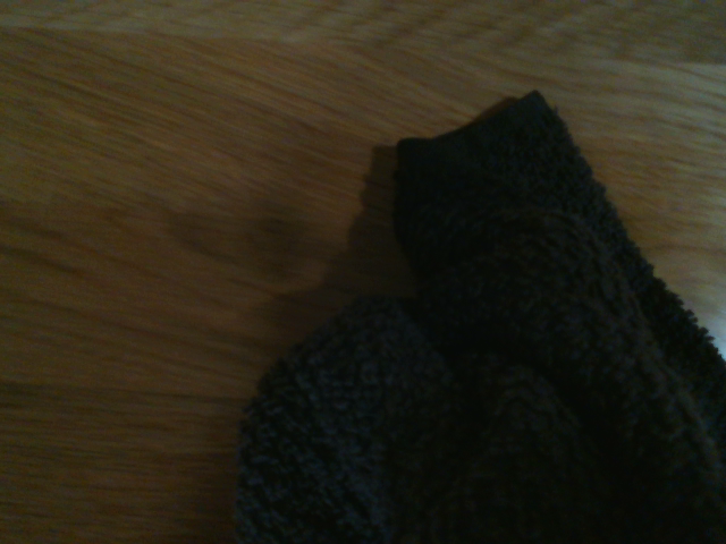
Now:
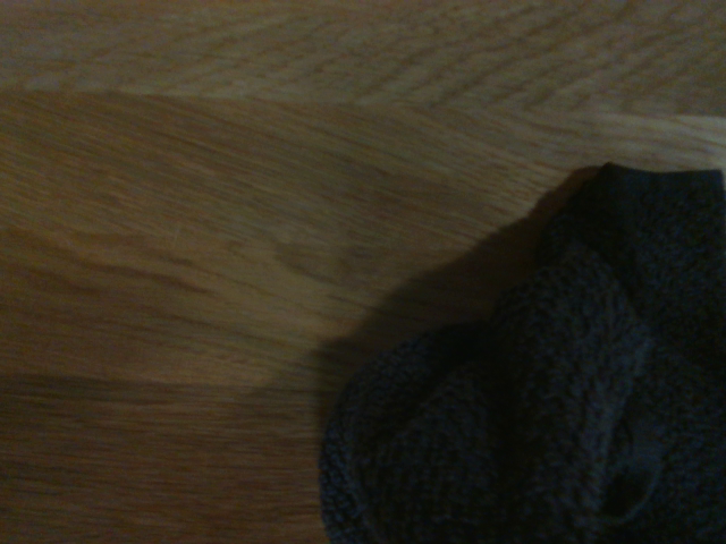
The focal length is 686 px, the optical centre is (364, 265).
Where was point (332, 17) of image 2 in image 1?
out of view
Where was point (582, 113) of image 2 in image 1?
[564, 59]
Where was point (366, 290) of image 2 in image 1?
[278, 275]
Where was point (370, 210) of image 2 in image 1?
[289, 174]
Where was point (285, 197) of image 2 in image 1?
[184, 155]
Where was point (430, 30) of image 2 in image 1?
out of view
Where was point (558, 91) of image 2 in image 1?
[535, 30]
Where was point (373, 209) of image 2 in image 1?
[293, 172]
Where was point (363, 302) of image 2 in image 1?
[273, 289]
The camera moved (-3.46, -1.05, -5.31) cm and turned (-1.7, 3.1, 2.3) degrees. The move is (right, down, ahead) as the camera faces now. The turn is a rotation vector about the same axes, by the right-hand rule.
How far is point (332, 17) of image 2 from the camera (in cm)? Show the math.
Match in image 1: out of view, so can't triangulate
Depth by eye ≈ 25.0 cm
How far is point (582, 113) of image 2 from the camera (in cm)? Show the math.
Match in image 1: (564, 59)
Lens distortion: small
Without the rotation = (564, 59) rotated by (1.7, -3.1, -2.3) degrees = (517, 33)
Parallax in y = 33 - 113 = -80 px
Pixels from centre = 33 - 265 = -232 px
Depth = (focal length · move down - pixels from centre · move ahead) / parallax = (686 · (-1.05) - (-232) · (-5.31)) / (-80) = (-720.3 - 1231.92) / (-80) = -1952.22 / (-80) = 24.4 cm
